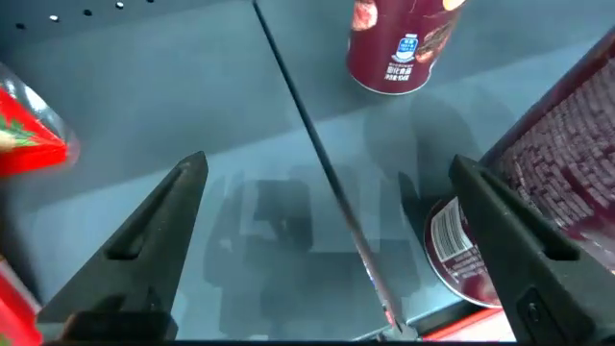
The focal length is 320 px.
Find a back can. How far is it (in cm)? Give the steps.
Position in the image: (394, 48)
Edge pixels: (349, 47), (443, 47)
Apparent size = 443 - 349 = 94 px
Actual size ~ 6.3 cm
Depth = focal length * actual size / apparent size = 320 * 6.3 / 94 = 21.4 cm
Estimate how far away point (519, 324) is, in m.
0.085
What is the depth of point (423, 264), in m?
0.179
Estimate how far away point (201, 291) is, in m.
0.171
